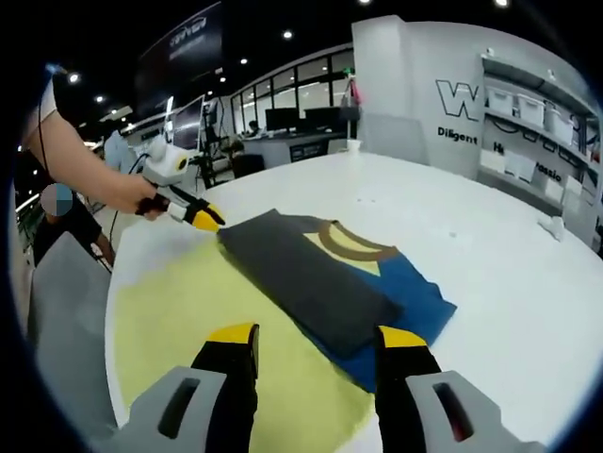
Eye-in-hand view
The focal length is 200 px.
> Along the viewing direction, how far away is pixel (228, 92)?
477.2 cm
> Let me know the depth of pixel (403, 292).
21.7 cm
> Quick one: pixel (433, 179) nearer the lens than pixel (340, 109)? Yes or no?
yes
